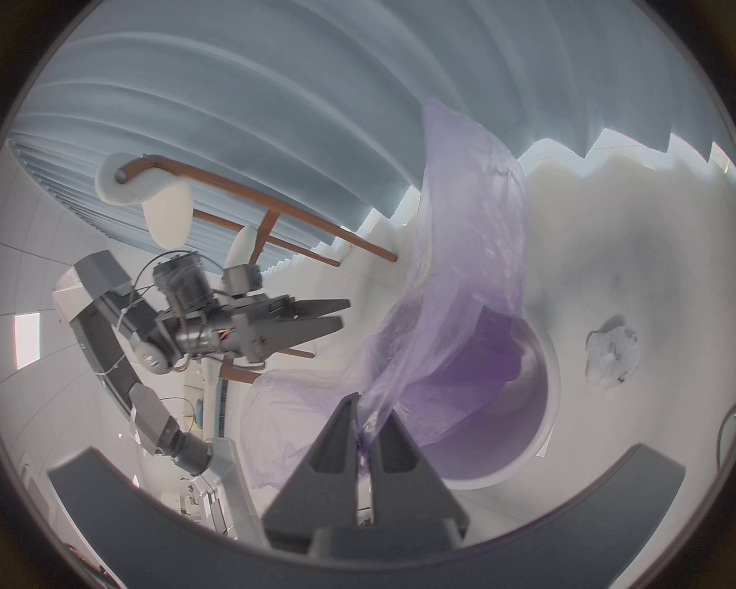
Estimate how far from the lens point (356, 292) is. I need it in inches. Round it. I'd estimate 29 in.
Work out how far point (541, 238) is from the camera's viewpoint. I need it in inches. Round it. 12 in, roughly.
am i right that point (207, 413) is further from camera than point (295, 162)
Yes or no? yes
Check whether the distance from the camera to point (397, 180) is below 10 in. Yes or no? no
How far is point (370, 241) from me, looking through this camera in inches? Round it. Approximately 29 in.
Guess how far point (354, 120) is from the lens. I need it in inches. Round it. 13 in, roughly.
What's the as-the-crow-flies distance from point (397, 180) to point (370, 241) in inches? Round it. 10 in or so.
